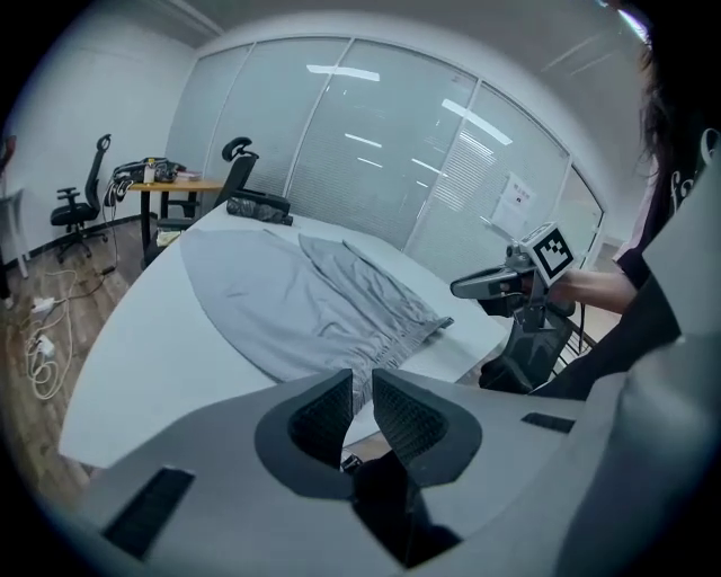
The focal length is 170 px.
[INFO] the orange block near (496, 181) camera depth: Not in view.
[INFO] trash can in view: No.
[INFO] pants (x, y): (303, 299)
